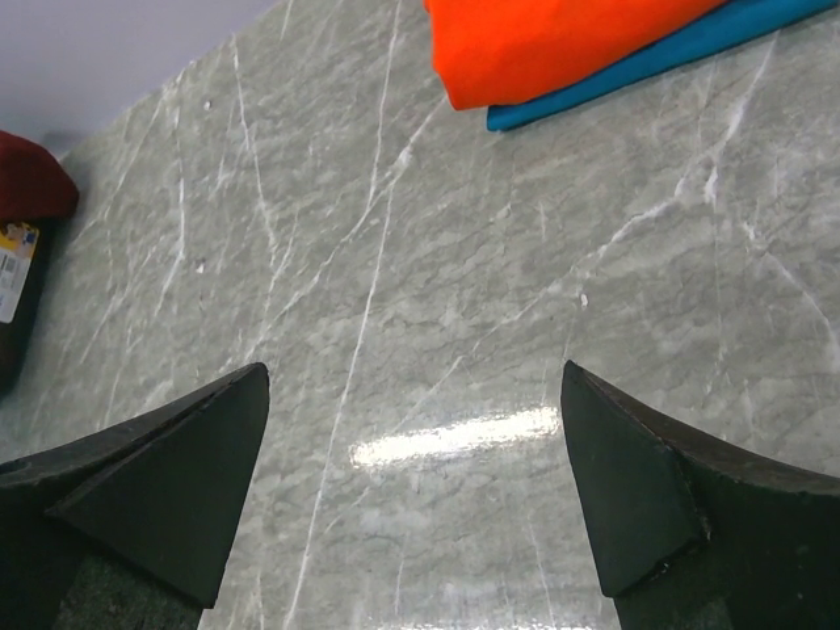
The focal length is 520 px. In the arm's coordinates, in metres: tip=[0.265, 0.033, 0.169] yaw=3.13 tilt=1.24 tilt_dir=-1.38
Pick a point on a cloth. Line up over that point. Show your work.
Cloth: at (742, 20)
Spot straight below the gripper: (574, 424)
Offset right in the picture: about 0.114 m
Offset up in the picture: about 0.208 m
Picture right, in the arm's axes = (cos(yaw), sin(yaw)) = (cos(3.13), sin(3.13)) = (-1.000, 0.012)
Picture up, in the arm's axes = (-sin(yaw), cos(yaw)) = (-0.012, -1.000)
Move = offset right * picture right + offset up * picture up = 0.114 * (-1.000, 0.012) + 0.208 * (-0.012, -1.000) = (-0.116, -0.207) m
Target = tip + move = (0.265, 0.033) + (-0.116, -0.207) = (0.149, -0.174) m
Distance to move = sqrt((-0.116)^2 + (-0.207)^2) = 0.237 m
Lined up already (within 0.02 m)? 0.237 >= 0.02, so no
